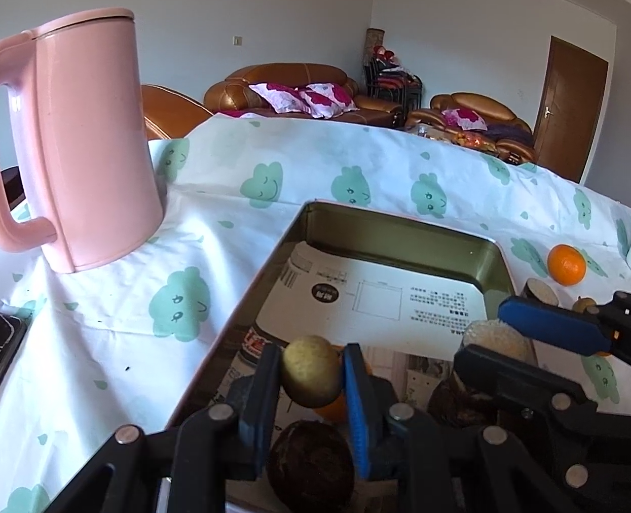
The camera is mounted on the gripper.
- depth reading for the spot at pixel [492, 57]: 116 inches.
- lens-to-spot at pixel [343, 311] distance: 8 inches.
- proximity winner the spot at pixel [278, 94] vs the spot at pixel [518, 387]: The spot at pixel [518, 387].
